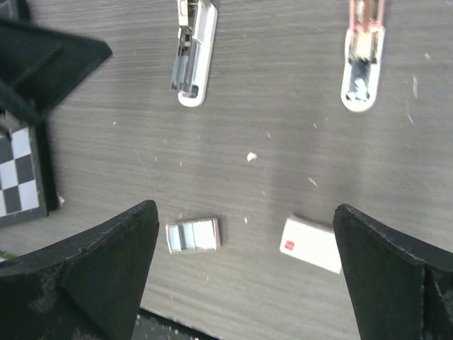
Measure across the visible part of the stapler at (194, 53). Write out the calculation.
Physical size ≈ 3.4 cm
Endpoints: (177, 52), (212, 54)
Size in the image = √((212 − 177)² + (54 − 52)²) = 35 px
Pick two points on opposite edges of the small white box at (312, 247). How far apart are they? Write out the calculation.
Physical size ≈ 3.3 cm
Endpoints: (307, 261), (321, 225)
Size in the image = √((321 − 307)² + (261 − 225)²) = 39 px
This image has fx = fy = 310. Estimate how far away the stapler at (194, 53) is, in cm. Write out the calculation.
Depth = focal length × physical size ÷ size in the image = 310 × 3.4 ÷ 35 = 30.1 cm
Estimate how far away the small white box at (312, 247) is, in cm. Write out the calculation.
Depth = focal length × physical size ÷ size in the image = 310 × 3.3 ÷ 39 = 26.2 cm
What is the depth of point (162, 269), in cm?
34.2
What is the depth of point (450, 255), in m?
0.084
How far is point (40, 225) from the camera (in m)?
0.421
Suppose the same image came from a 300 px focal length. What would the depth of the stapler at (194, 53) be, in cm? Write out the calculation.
Depth = focal length × physical size ÷ size in the image = 300 × 3.4 ÷ 35 = 29.1 cm
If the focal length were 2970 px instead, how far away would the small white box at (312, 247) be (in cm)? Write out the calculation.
Depth = focal length × physical size ÷ size in the image = 2970 × 3.3 ÷ 39 = 251.3 cm
